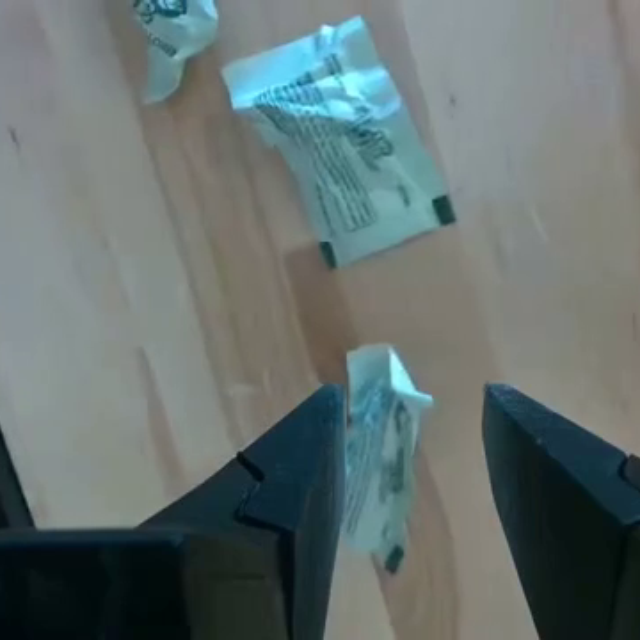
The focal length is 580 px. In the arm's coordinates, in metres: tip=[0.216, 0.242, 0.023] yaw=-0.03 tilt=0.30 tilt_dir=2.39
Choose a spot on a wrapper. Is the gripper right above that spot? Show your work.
Wrapper: pixel (379, 443)
Going straight down, the gripper lands at: (445, 373)
Error right in the picture ≈ -0.016 m
Error up in the picture ≈ -0.016 m
Picture right, in the arm's axes = (cos(yaw), sin(yaw)) = (cos(-0.03), sin(-0.03)) = (1.000, -0.030)
Picture up, in the arm's axes = (-sin(yaw), cos(yaw)) = (0.030, 1.000)
Move = error right * picture right + error up * picture up = -0.016 * (1.000, -0.030) + (-0.016) * (0.030, 1.000) = (-0.016, -0.016) m
Goal = tip + move = (0.216, 0.242) + (-0.016, -0.016) = (0.200, 0.226) m
Length of the move = sqrt((-0.016)^2 + (-0.016)^2) = 0.023 m
Lined up (within 0.02 m)? 0.023 >= 0.02, so no
